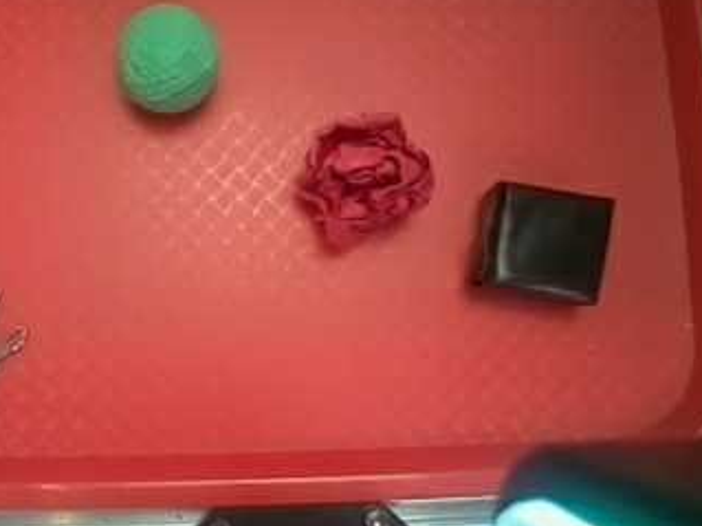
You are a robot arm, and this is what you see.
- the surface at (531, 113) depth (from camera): 12.7 inches
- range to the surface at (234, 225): 11.6 inches
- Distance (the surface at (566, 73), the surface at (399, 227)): 4.0 inches
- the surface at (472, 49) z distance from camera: 12.7 inches
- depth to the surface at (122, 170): 11.5 inches
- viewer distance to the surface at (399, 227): 12.1 inches
